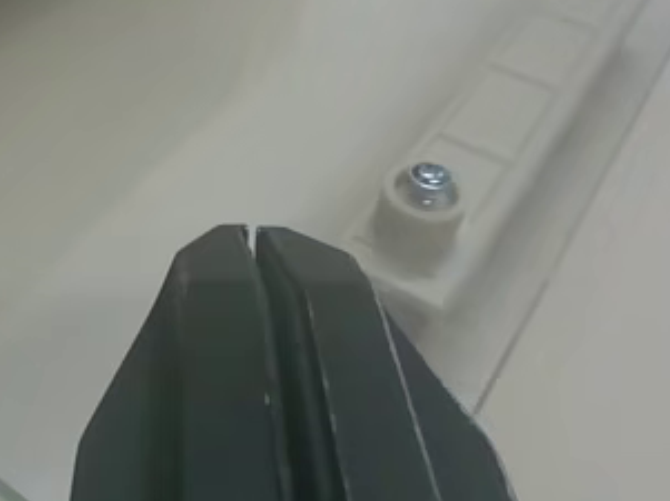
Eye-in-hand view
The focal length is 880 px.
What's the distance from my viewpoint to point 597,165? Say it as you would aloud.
Seven inches
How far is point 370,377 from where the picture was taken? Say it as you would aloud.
Three inches
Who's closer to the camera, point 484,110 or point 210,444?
Point 210,444
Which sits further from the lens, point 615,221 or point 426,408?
Point 615,221
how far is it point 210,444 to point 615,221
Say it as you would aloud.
Five inches
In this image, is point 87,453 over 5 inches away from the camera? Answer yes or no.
No
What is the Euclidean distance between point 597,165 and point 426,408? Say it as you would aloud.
Five inches
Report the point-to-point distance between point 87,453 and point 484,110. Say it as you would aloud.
Five inches
